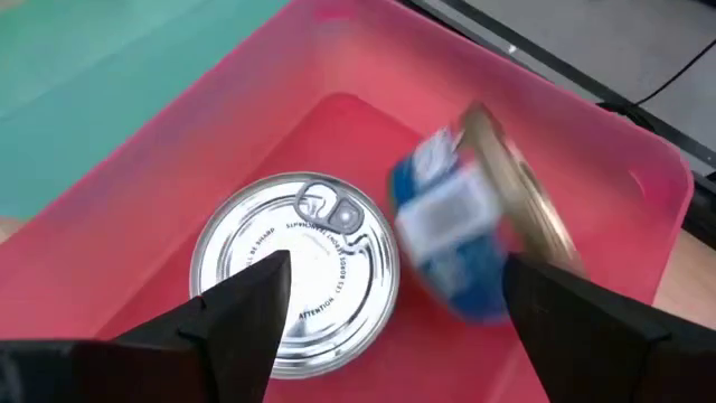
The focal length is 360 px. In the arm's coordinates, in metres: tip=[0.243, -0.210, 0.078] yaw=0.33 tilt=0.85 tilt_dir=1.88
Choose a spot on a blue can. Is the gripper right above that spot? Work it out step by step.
Blue can: pixel (470, 218)
Spot straight below the gripper: (384, 296)
Gap right in the image ~ 0.025 m
Gap up in the image ~ 0.016 m
Image right, in the arm's axes = (cos(yaw), sin(yaw)) = (cos(0.33), sin(0.33)) = (0.946, 0.324)
Image up, in the arm's axes = (-sin(yaw), cos(yaw)) = (-0.324, 0.946)
Move = gap right * image right + gap up * image up = 0.025 * (0.946, 0.324) + 0.016 * (-0.324, 0.946) = (0.018, 0.023) m
Target = tip + move = (0.243, -0.210) + (0.018, 0.023) = (0.261, -0.187) m
Distance to move = sqrt(0.018**2 + 0.023**2) = 0.029 m
Lined up (within 0.02 m)? 0.029 >= 0.02, so no
